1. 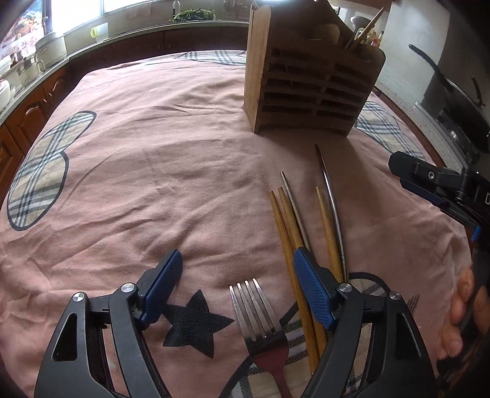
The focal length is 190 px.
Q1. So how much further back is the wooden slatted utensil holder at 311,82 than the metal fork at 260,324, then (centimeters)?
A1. 5.2 centimetres

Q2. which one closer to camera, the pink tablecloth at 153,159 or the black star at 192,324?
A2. The black star

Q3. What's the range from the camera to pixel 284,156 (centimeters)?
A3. 17.7 centimetres

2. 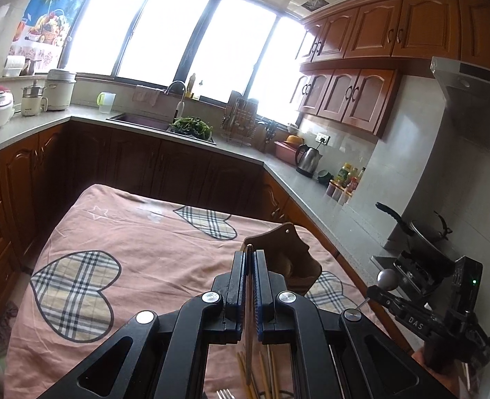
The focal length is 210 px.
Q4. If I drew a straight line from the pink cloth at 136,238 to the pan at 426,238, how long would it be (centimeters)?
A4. 90.3 centimetres

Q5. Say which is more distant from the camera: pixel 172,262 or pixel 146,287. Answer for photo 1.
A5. Pixel 172,262

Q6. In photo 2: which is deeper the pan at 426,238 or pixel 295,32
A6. Pixel 295,32

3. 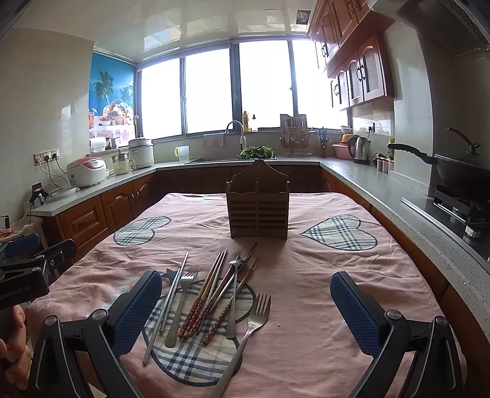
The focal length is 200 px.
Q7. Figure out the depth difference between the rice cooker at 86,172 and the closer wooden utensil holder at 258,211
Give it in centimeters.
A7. 62.6 centimetres

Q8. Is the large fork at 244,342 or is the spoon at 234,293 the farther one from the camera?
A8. The spoon

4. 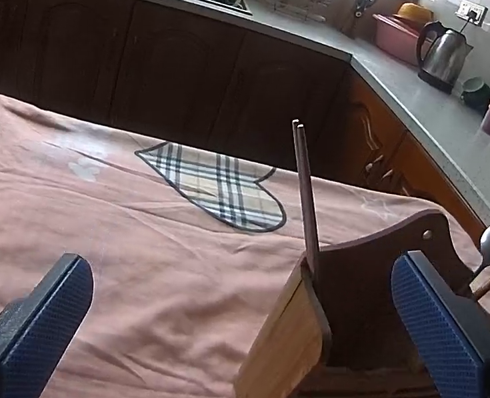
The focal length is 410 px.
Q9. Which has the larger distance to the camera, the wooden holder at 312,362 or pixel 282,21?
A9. Pixel 282,21

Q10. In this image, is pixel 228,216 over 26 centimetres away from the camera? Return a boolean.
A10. True

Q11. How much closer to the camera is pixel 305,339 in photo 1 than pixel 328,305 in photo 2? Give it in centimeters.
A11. 36.6 centimetres

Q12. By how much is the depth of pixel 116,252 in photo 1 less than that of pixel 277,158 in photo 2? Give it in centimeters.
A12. 174.2 centimetres

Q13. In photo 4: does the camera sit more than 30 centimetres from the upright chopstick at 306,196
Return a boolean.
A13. False

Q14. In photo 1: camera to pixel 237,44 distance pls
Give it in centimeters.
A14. 90.8 centimetres

